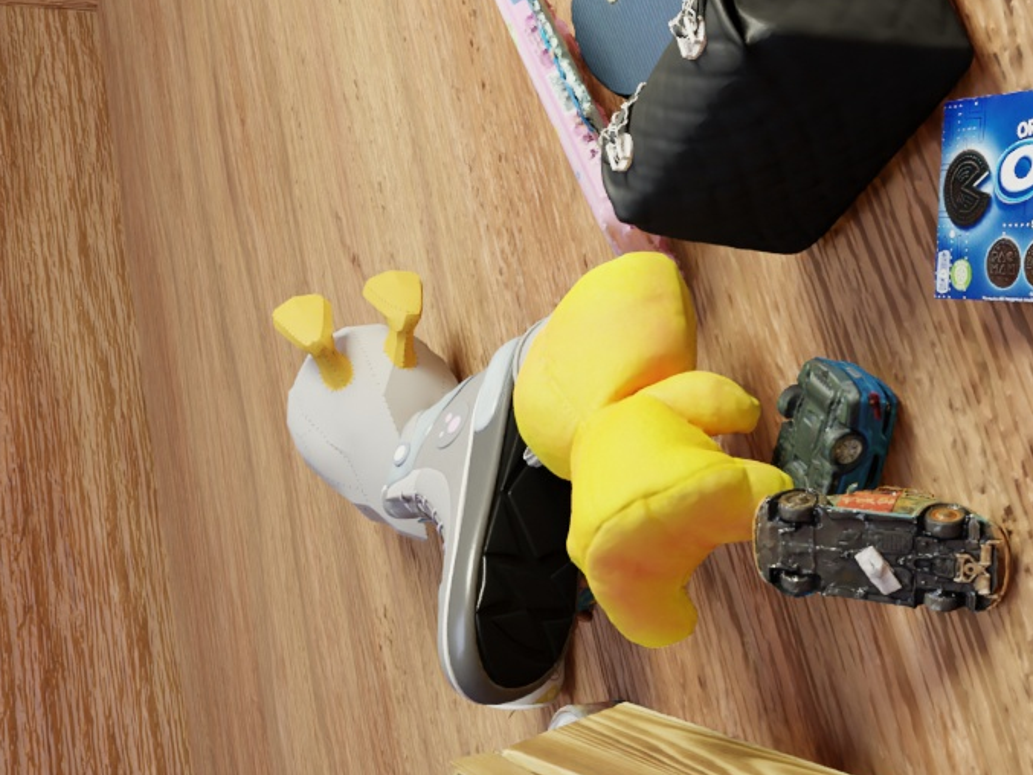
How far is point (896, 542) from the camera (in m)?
0.594
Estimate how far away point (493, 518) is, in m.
0.839
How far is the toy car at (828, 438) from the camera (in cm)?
66.9
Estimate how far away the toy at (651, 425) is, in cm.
69.8
